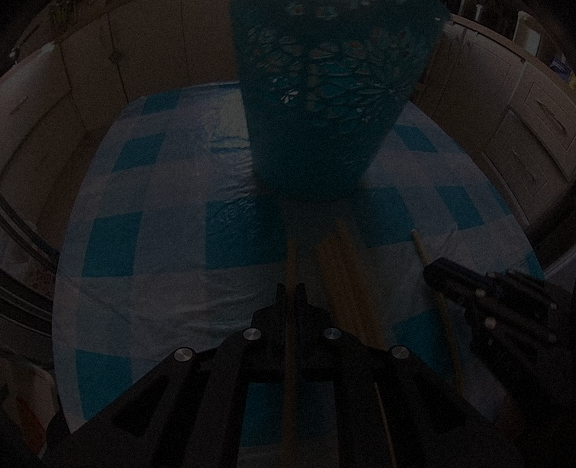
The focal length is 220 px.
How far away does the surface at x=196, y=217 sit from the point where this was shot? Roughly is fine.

approx. 154 millimetres

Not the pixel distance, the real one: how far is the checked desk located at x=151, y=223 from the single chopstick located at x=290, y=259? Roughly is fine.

approx. 110 millimetres

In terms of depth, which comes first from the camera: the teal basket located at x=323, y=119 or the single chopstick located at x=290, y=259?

the teal basket

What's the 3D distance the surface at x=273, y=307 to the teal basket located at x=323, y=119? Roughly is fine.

approx. 97 millimetres

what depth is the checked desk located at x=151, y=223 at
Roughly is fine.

approx. 148 millimetres

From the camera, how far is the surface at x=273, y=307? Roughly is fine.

approx. 102 millimetres

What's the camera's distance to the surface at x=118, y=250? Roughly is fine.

approx. 133 millimetres

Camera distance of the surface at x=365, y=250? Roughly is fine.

approx. 151 millimetres

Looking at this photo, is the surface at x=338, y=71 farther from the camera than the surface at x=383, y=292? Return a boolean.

false

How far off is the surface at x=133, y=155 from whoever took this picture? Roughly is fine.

approx. 185 millimetres

